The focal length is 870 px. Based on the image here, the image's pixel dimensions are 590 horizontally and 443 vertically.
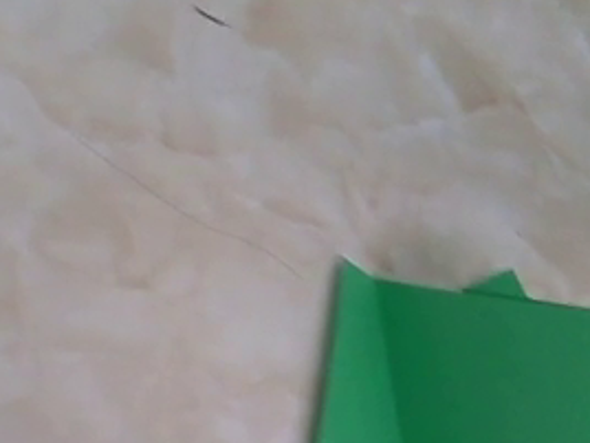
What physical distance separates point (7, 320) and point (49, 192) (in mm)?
37

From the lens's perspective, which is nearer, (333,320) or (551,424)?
(551,424)

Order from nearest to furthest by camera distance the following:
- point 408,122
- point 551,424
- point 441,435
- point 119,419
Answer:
point 119,419
point 551,424
point 441,435
point 408,122

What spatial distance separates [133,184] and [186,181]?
0.056 ft

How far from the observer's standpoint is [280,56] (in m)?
0.28

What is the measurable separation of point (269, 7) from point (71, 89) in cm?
7.9

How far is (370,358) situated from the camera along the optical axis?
266mm

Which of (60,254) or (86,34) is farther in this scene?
(86,34)

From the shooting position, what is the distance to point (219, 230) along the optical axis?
0.25 m

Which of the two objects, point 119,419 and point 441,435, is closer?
point 119,419

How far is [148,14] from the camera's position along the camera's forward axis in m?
0.26

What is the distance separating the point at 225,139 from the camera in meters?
0.26

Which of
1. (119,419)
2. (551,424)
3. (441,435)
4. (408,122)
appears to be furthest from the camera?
(408,122)

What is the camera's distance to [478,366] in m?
0.25

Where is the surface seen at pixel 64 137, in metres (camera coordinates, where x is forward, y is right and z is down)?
(0.230, -0.061, -0.023)

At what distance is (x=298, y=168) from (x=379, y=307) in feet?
0.16

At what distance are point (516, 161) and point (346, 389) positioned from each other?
0.390ft

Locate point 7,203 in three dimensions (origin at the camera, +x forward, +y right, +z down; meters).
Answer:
(0.214, -0.073, -0.005)

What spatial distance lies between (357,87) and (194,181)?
0.07 metres

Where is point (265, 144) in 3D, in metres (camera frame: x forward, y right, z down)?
(0.270, -0.010, -0.023)

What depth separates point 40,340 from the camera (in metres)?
0.21

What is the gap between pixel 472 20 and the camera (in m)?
0.34

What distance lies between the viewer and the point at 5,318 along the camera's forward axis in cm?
20.4
